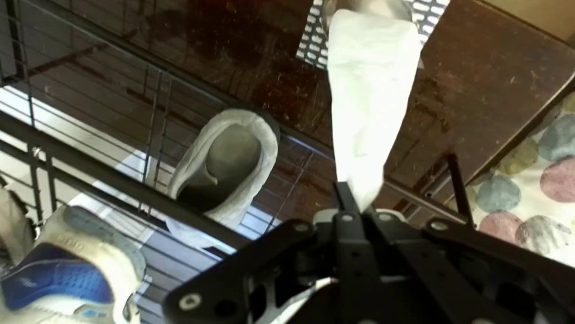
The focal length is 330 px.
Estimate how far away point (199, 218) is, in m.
0.247
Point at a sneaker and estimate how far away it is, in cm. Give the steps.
Location: (224, 167)
Opposite edges: (194, 141), (265, 182)
Size in pixels = sqrt((265 - 194)^2 + (182 - 141)^2) = 82 px
True size ≈ 9.2 cm
Depth = focal length * true size / size in pixels = 330 * 9.2 / 82 = 37.0 cm
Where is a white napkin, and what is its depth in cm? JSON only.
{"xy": [368, 129], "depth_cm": 15.7}
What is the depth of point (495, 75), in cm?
42.7
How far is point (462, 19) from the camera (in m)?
0.402
